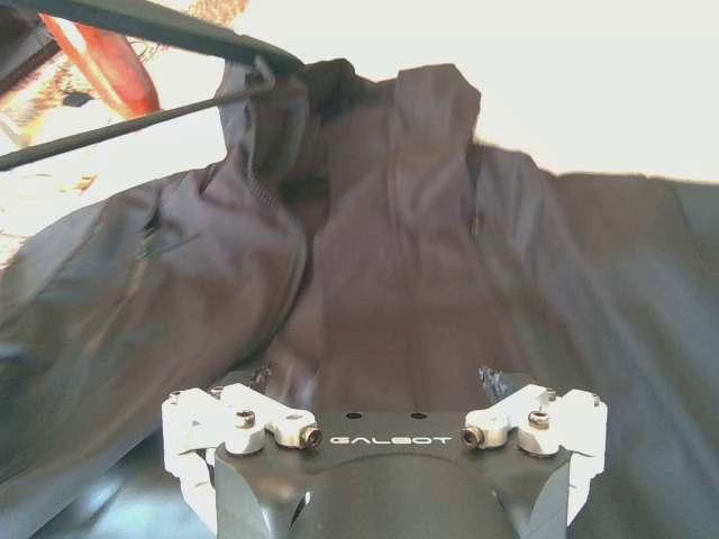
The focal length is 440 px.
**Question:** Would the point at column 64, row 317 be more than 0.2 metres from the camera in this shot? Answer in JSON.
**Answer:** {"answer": true}

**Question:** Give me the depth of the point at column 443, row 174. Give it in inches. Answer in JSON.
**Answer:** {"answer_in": 14.3}

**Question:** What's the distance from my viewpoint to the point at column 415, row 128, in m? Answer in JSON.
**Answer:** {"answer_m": 0.400}

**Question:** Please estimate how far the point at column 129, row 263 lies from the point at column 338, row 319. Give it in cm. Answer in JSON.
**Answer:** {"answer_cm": 21.7}

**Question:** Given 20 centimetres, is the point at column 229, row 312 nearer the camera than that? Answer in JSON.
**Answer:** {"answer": false}

